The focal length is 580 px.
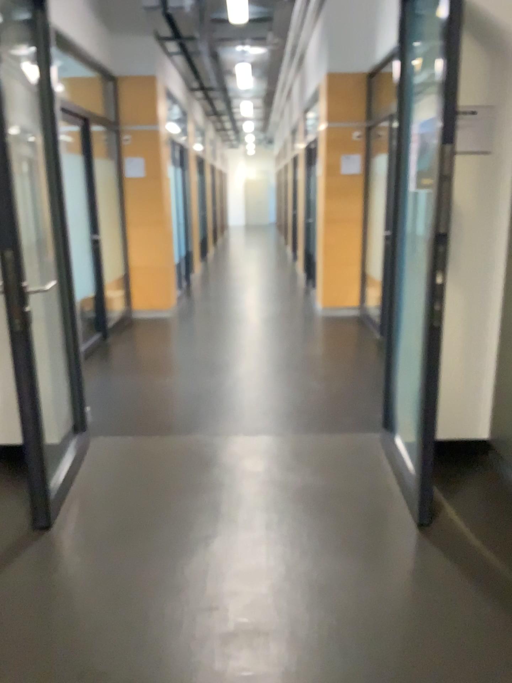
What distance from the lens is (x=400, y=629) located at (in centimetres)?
193

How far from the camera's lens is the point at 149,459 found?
10.4 ft

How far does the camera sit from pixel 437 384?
241 cm

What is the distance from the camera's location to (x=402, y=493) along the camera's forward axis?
272 centimetres

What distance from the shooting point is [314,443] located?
3.36 metres

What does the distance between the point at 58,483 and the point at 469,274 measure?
228 centimetres

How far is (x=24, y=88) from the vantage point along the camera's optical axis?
219 centimetres

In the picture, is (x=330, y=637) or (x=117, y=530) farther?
(x=117, y=530)

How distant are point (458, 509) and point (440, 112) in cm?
171

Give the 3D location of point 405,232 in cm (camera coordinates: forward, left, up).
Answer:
(282, -72, 52)

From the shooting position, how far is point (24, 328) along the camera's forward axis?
2.31m

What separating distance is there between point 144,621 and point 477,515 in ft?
4.98

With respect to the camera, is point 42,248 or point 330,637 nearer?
point 330,637

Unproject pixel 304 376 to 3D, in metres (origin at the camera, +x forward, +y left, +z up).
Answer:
(4.52, -0.37, -0.29)

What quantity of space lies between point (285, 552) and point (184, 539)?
1.43 ft

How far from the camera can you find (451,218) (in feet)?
7.58

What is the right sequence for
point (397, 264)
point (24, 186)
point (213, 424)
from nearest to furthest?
point (24, 186), point (397, 264), point (213, 424)

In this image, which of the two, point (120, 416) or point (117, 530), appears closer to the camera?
point (117, 530)

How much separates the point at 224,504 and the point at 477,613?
3.85 feet

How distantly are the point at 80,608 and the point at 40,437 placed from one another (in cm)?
74

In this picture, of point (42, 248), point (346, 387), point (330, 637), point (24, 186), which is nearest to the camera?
point (330, 637)

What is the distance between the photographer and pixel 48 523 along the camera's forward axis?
2.51 metres

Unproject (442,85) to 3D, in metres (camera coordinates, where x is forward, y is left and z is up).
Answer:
(2.09, -0.67, 0.92)
